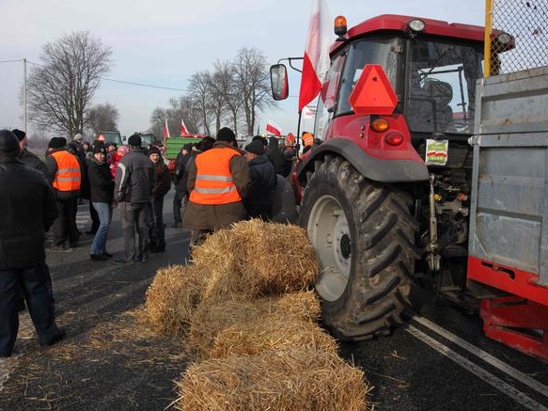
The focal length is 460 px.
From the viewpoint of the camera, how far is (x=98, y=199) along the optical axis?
739 centimetres

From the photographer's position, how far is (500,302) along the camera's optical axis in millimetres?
3085

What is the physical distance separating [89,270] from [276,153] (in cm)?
502

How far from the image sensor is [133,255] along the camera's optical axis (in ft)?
23.2

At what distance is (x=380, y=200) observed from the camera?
337 cm

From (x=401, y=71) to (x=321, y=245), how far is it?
166 centimetres

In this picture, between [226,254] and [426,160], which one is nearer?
[426,160]

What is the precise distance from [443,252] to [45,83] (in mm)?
46799

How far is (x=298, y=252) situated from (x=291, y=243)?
3.8 inches

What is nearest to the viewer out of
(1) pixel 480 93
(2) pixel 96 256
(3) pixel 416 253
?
(1) pixel 480 93

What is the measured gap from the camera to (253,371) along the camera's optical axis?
2.25 metres

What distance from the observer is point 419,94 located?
12.8ft

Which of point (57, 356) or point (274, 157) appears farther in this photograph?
point (274, 157)

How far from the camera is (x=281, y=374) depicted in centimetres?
221

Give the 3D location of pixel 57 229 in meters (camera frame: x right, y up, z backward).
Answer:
(-3.78, -0.43, -8.08)

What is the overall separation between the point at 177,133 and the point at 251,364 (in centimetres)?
5901

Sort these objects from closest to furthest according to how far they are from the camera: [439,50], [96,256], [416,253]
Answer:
[416,253], [439,50], [96,256]

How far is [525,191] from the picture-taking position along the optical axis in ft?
7.85

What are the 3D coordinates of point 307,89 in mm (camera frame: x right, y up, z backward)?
(387, 1322, -5256)

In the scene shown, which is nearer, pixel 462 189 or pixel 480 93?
pixel 480 93

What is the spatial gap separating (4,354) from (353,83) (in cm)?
376

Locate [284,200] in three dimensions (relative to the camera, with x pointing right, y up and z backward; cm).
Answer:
(15, 7, -650)

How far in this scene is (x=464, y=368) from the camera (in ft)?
11.3
